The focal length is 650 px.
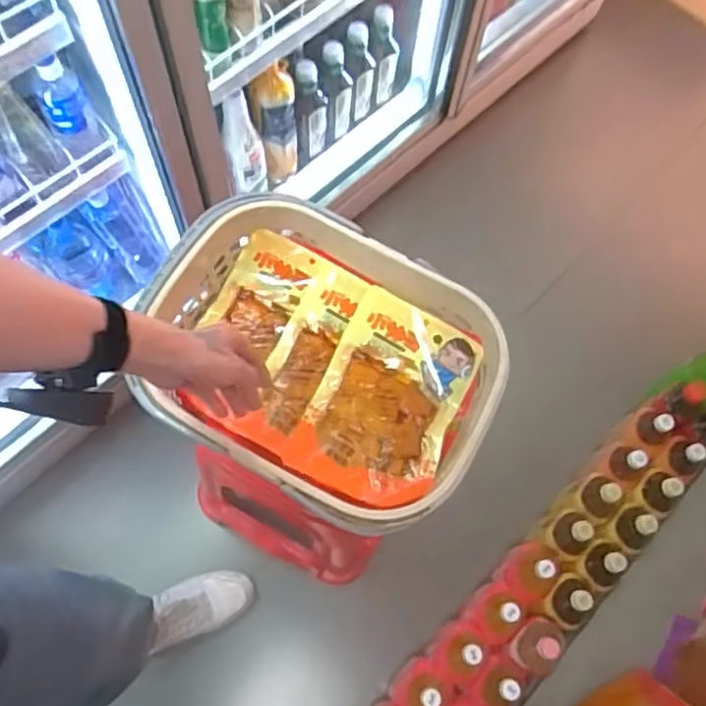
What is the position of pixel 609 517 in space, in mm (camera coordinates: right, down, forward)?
(460, 296, 1172)

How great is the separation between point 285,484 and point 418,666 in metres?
0.641

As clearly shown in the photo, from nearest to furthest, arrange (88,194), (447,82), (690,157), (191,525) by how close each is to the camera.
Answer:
(88,194) → (447,82) → (690,157) → (191,525)

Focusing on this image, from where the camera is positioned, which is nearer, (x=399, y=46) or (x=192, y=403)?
(x=192, y=403)

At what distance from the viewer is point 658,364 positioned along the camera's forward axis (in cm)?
170.8

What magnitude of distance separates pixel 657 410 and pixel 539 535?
0.338 m

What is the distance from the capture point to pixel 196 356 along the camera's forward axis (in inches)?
21.97

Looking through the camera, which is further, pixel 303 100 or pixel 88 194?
pixel 303 100

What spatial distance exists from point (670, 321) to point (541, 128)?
586mm

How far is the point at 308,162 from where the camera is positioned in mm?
1445

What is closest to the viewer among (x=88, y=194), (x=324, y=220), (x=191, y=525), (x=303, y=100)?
(x=324, y=220)

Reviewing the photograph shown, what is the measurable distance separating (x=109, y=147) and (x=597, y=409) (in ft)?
4.680

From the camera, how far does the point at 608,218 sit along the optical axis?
63.49 inches

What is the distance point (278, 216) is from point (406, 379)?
25.2 cm

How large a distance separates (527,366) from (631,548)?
2.359 ft

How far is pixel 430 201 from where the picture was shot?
1.629m

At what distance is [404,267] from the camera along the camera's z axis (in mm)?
798

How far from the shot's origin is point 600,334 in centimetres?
168.9

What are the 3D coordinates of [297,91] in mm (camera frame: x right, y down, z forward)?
(-109, -512, 1278)

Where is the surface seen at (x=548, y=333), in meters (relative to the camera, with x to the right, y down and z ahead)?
(0.511, -0.050, 1.708)

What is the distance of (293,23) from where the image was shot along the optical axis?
1.138m

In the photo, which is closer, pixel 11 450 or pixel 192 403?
pixel 192 403

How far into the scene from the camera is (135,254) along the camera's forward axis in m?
1.186
